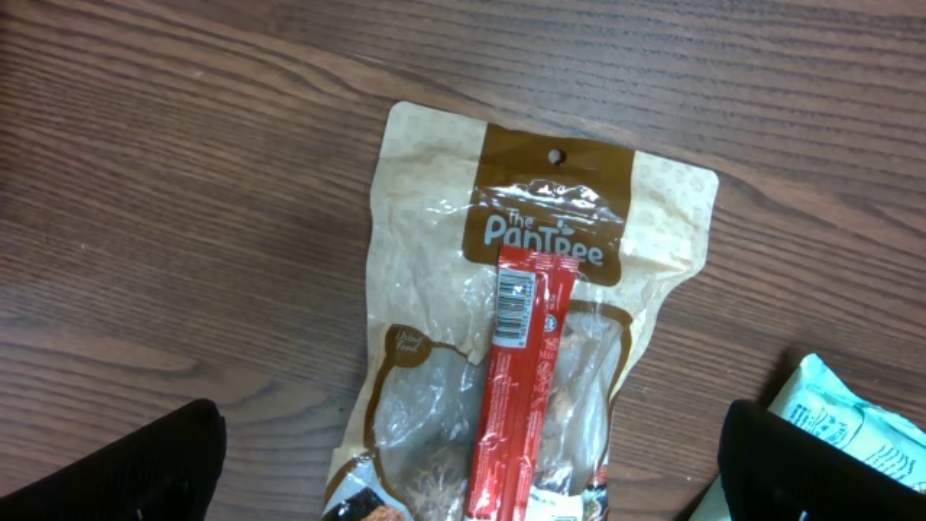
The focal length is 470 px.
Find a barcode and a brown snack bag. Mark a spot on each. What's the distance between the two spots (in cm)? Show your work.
Barcode: pixel (515, 281), depth ≈ 19.6 cm
Brown snack bag: pixel (483, 185), depth ≈ 20.2 cm
Difference in the image plane ≈ 4.3 cm
Depth difference = 20.2 - 19.6 = 0.6 cm
Total distance = √(difference in the image plane² + depth difference²) = √(4.3² + 0.6²) = 4.3 cm
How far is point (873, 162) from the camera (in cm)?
21.7
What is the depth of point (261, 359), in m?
0.24
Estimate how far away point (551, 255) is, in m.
0.20
